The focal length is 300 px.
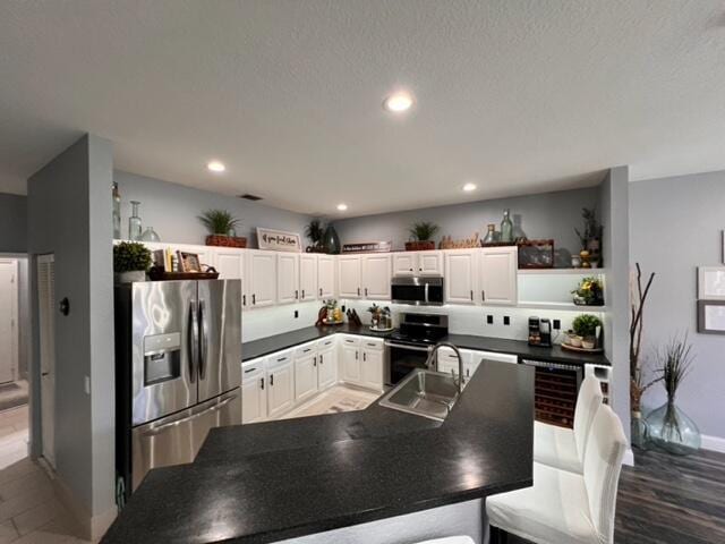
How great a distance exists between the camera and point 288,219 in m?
4.66

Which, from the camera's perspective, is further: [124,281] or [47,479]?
[47,479]

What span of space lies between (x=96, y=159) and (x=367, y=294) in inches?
134

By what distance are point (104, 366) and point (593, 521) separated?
2850 mm

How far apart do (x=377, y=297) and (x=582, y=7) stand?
3.78 meters

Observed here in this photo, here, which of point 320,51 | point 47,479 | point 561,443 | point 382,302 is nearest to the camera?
point 320,51

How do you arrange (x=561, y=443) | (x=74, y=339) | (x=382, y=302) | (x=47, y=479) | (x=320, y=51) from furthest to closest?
(x=382, y=302)
(x=47, y=479)
(x=74, y=339)
(x=561, y=443)
(x=320, y=51)

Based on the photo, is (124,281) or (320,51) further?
(124,281)

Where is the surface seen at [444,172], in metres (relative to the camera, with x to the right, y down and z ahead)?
(0.80, -0.96, 2.92)

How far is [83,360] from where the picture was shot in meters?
2.09

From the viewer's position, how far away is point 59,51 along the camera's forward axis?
1.26 m

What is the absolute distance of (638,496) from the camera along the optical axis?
2402 mm

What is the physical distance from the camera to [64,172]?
2.29m

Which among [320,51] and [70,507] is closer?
[320,51]

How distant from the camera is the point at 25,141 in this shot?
2.08m

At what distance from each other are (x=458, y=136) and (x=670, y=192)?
278cm

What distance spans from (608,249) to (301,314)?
3.98m

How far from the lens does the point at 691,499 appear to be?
2367 mm

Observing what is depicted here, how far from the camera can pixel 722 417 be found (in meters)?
2.97

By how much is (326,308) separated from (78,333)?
129 inches

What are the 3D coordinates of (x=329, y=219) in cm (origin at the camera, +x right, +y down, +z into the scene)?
(-59, -93, 532)

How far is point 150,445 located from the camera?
2170mm

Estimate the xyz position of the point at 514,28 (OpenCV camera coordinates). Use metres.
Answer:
(0.59, -0.94, 1.17)
